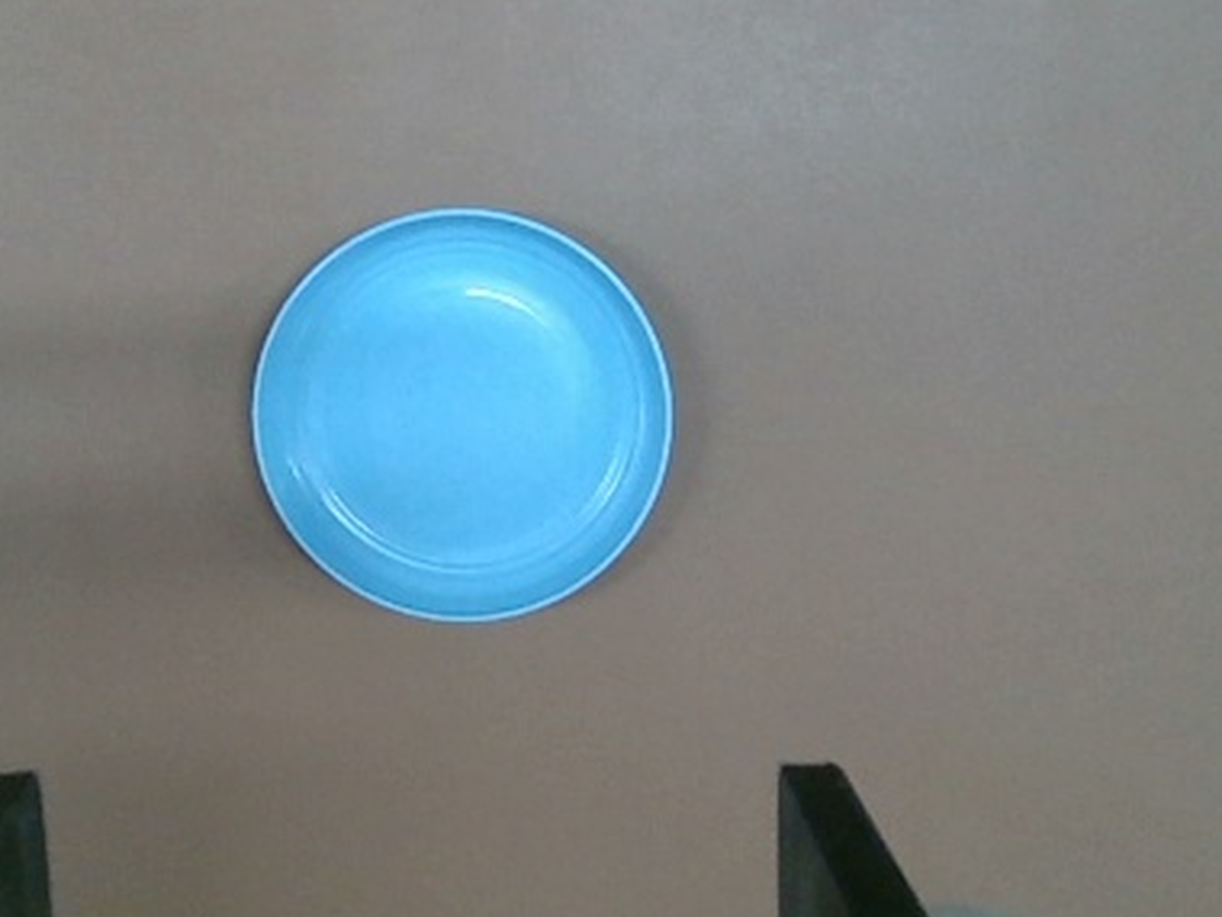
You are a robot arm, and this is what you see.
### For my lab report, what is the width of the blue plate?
7.8 inches

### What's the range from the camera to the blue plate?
23.7 inches

